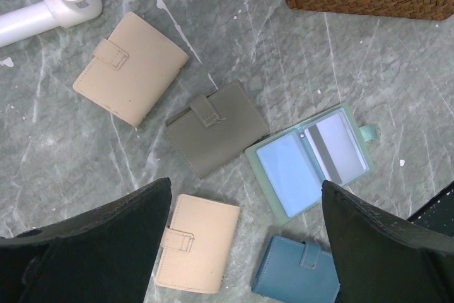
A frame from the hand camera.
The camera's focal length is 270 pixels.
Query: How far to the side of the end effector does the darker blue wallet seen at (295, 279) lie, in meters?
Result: right by 0.054
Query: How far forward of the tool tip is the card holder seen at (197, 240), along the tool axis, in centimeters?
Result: 3.6
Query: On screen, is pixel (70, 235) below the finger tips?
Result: yes
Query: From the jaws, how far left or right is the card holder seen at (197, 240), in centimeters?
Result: left by 6.1
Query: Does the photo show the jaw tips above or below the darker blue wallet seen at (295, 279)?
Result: above
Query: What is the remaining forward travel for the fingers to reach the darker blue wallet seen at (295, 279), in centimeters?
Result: 1.0
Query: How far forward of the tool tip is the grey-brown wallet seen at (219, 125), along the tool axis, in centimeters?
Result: 14.3
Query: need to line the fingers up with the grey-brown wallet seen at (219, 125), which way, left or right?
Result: left
